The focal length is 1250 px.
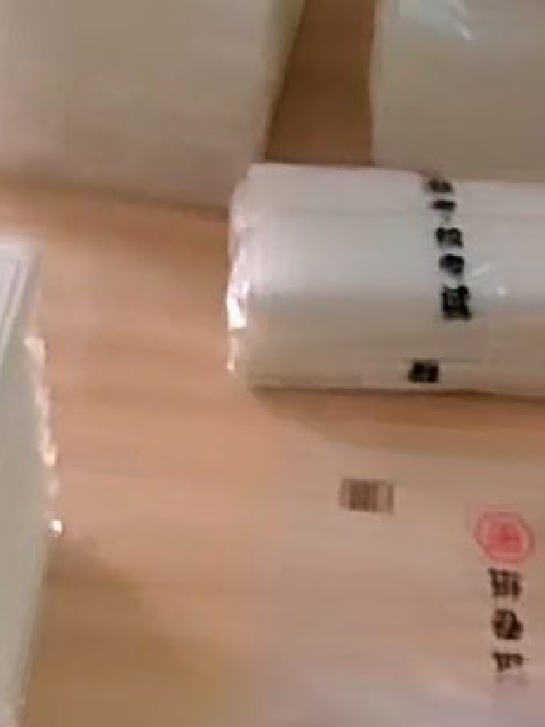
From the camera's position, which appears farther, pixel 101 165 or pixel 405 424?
pixel 101 165

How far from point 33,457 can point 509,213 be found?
0.403 m

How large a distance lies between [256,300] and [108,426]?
0.429 feet

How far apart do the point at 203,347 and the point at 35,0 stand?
308 mm

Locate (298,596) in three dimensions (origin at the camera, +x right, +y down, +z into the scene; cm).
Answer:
(1.5, 14.0, 76.4)

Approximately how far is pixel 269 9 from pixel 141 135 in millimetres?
146

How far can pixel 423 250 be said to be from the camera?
866 mm

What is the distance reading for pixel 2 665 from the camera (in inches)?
25.22

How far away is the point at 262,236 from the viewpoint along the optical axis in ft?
2.890

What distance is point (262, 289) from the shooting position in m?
0.847

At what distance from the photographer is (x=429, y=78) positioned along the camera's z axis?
0.945 metres

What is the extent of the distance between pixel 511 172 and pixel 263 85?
0.669 feet

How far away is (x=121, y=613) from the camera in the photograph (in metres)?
0.736

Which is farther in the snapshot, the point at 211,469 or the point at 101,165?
the point at 101,165

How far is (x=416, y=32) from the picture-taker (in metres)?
0.937

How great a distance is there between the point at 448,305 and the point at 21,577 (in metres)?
0.341

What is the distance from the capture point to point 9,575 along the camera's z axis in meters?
0.658

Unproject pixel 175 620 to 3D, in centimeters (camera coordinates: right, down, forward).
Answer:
(-5.7, 15.0, 74.1)

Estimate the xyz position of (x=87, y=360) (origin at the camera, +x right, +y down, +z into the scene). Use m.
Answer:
(-0.130, -0.002, 0.880)

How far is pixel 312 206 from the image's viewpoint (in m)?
0.899
